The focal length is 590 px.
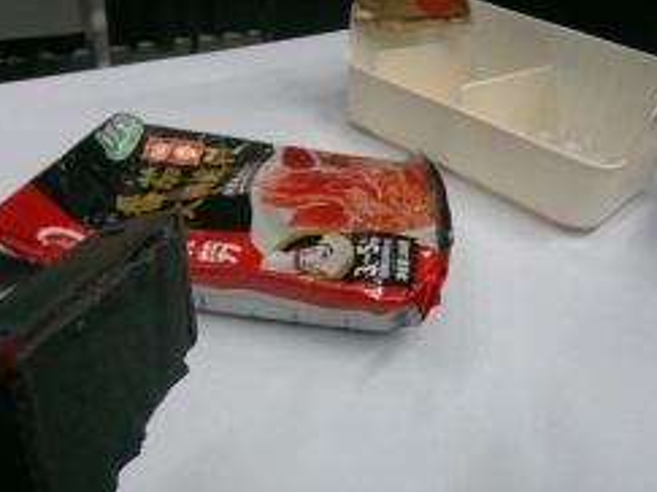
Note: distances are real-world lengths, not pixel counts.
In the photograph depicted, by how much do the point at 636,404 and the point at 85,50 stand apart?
2321mm

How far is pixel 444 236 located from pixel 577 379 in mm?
89

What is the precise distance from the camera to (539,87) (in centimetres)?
44.1

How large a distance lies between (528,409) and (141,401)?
195 millimetres

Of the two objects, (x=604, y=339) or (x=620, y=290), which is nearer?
(x=604, y=339)

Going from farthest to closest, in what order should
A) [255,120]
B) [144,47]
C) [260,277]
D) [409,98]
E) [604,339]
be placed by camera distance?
1. [144,47]
2. [255,120]
3. [409,98]
4. [604,339]
5. [260,277]

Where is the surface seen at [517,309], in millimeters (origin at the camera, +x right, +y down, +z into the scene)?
(96, 32, 290)

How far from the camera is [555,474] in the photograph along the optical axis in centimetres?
21.2

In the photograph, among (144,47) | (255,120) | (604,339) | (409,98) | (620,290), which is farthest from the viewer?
(144,47)

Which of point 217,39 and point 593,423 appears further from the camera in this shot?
point 217,39

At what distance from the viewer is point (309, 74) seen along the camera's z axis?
0.549 metres

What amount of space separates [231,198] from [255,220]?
2.7 centimetres

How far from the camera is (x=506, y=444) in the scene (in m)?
0.222

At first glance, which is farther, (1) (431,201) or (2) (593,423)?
(1) (431,201)

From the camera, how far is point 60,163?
31.1 cm

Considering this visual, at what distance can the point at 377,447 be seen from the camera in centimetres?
21.9

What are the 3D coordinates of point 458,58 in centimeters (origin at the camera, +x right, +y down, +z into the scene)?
(10.9, -15.8, 47.7)

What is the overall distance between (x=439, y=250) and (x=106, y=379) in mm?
207

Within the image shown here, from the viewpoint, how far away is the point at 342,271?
0.251m

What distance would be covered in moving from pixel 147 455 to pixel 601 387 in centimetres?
18.4

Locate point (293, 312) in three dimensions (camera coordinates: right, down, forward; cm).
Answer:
(-1.4, 2.8, 25.7)

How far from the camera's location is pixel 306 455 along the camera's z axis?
215 millimetres

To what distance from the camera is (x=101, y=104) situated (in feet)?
1.469
